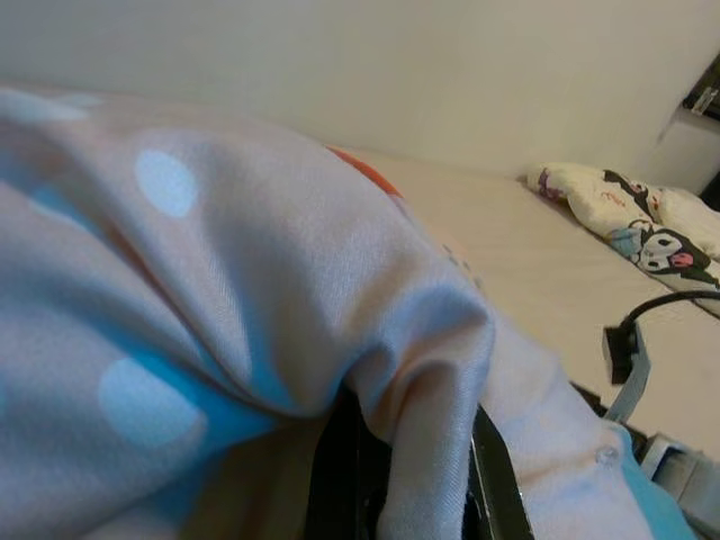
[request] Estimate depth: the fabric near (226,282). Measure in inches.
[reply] Approximately 3.0 in.
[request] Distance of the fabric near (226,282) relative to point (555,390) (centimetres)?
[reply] roughly 10.6 cm
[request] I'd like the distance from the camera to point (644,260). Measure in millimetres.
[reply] Depth: 1005 mm.
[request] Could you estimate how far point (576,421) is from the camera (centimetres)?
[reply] Close to 13.3 cm.
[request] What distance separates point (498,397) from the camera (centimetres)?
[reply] 12.5 cm from the camera.
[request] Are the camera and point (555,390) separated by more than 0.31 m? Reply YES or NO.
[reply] NO.
